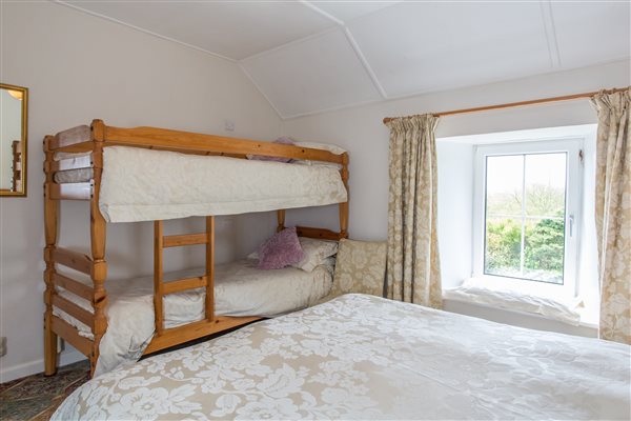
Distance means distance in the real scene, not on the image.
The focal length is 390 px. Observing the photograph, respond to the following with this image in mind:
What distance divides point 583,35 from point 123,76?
2.94m

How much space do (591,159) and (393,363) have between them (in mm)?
2142

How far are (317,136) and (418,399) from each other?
2.83 meters

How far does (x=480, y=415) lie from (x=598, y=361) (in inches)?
23.6

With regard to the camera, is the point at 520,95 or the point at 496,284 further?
the point at 496,284

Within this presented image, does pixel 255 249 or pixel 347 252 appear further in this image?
pixel 255 249

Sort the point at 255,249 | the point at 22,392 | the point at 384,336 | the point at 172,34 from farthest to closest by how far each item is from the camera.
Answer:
1. the point at 255,249
2. the point at 172,34
3. the point at 22,392
4. the point at 384,336

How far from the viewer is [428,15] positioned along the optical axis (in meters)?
2.35

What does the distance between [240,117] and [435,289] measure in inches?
89.1

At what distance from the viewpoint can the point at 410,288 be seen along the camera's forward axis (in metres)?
2.84

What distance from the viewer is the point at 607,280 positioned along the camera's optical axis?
6.86 feet

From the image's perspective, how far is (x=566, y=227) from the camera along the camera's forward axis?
270 cm

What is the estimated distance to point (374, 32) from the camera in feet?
8.57

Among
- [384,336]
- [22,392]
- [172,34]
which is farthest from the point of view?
[172,34]

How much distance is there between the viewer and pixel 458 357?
1374 mm

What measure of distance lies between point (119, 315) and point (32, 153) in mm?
1214

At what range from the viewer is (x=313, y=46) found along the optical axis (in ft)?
9.69

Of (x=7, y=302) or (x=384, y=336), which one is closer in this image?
(x=384, y=336)

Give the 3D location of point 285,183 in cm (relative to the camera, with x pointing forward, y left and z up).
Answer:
(277, 22, 19)

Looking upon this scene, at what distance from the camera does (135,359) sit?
2.09 meters

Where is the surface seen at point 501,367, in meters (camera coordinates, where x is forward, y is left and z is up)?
(1.29, -0.62, -0.53)

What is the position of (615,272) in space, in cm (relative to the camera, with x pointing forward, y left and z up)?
(207, -161, -33)

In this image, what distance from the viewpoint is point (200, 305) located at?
2406 mm
